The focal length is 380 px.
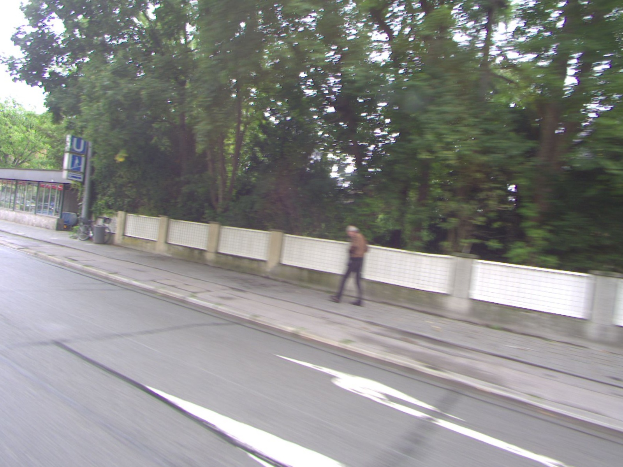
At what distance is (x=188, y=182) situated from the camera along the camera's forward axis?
14.6m

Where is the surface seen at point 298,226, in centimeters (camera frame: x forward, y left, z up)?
(1245, 44, 21)

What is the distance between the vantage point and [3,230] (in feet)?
57.7

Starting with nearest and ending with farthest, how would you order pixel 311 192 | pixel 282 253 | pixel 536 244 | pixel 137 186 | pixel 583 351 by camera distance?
pixel 583 351
pixel 536 244
pixel 311 192
pixel 282 253
pixel 137 186

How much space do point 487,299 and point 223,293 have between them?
6.21 meters

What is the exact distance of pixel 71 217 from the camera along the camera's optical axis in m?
22.6

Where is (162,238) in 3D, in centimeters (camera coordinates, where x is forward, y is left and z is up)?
(1508, 582, -20)

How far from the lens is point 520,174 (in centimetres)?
945

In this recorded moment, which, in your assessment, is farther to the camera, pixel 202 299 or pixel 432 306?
pixel 432 306

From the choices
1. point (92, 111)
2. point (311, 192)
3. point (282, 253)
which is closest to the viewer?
point (92, 111)

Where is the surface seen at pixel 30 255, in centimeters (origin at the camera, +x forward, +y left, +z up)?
(1195, 867, -66)

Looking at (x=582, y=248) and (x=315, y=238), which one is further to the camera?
(x=315, y=238)

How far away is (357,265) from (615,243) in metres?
5.45

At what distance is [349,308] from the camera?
8.81 m

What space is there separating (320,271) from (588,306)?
6466mm

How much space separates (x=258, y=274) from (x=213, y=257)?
7.02 ft

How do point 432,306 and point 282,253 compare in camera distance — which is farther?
point 282,253

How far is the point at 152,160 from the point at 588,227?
14.2 metres

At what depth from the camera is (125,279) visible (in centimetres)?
957

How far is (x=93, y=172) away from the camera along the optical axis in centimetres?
1755

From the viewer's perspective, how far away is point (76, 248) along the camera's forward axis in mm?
14161

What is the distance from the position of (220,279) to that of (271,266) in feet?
6.01

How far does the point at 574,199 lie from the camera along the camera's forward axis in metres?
8.20
